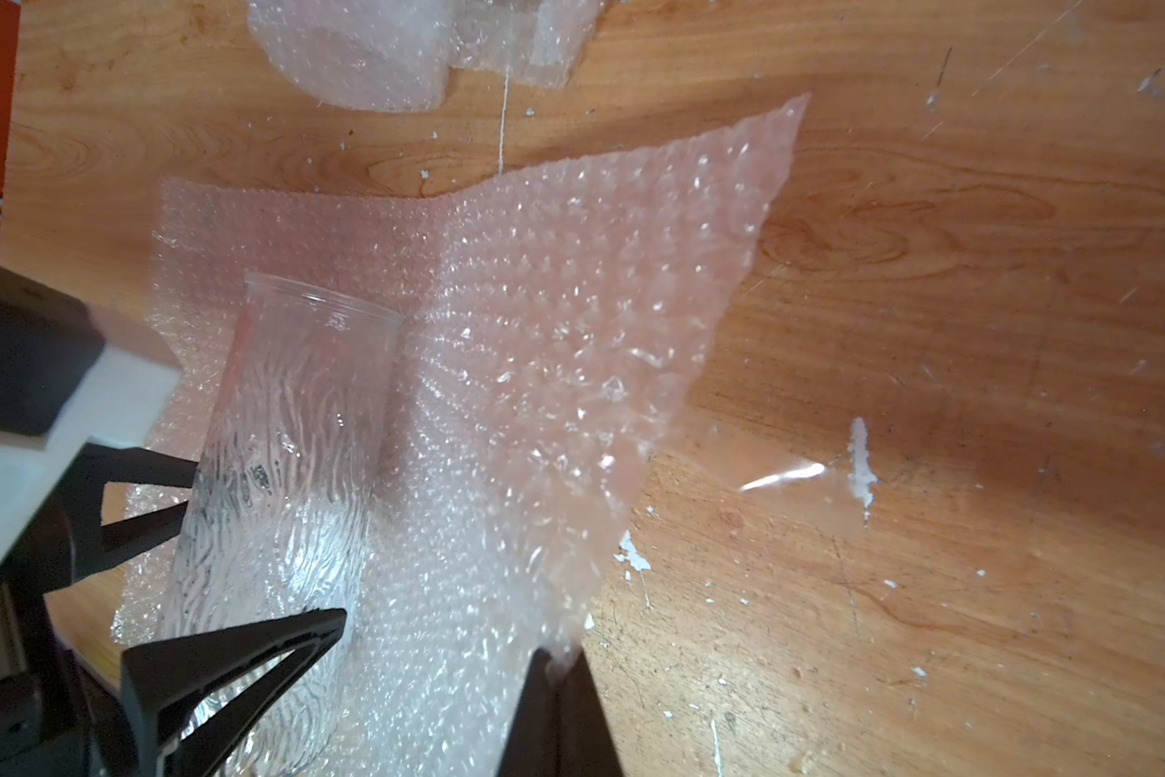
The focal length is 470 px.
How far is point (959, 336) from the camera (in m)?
0.15
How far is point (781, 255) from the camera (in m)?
0.17
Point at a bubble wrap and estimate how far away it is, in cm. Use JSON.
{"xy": [368, 53], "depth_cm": 20.1}
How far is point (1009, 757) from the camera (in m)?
0.15
